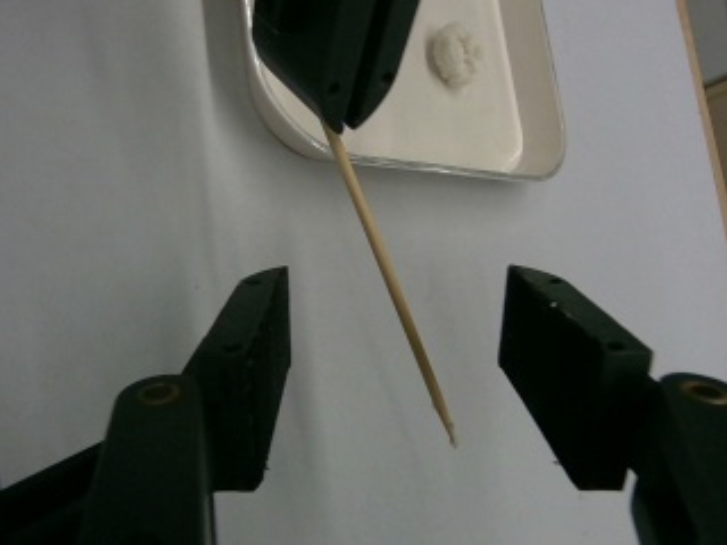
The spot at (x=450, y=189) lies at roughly 198 mm from the camera.
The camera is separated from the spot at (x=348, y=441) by 150 mm.
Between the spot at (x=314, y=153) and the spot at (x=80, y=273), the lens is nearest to the spot at (x=80, y=273).
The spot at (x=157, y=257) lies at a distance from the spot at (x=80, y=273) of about 18 mm.
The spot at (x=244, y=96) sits 148 mm from the camera.
